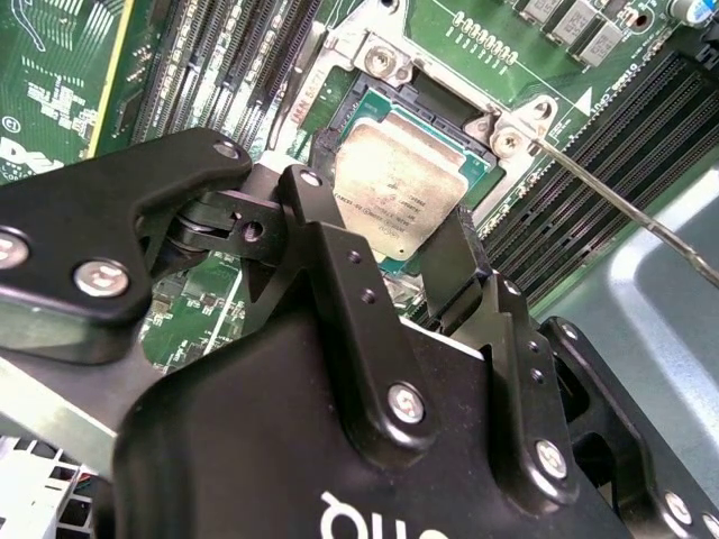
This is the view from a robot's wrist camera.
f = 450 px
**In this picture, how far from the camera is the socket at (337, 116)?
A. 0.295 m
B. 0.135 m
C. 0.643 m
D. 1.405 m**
B

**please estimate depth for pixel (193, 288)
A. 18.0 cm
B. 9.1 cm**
A

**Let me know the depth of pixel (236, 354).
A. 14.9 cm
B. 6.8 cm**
B

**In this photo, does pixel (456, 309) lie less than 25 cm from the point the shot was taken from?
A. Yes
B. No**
A

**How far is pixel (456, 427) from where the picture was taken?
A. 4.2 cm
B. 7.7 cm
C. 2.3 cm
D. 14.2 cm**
B

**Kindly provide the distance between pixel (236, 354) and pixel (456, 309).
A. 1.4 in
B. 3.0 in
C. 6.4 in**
B

